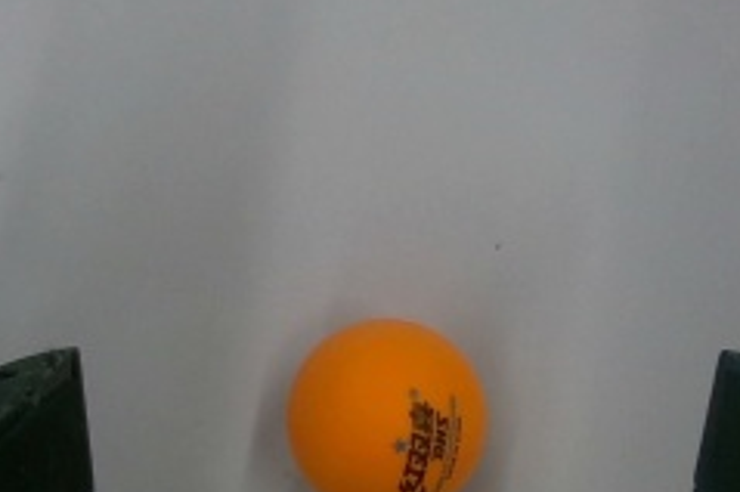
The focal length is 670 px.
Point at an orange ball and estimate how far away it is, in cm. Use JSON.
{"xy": [385, 397], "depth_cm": 12.1}
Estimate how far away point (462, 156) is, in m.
0.17
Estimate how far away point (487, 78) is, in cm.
16.7
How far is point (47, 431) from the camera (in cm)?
7.8
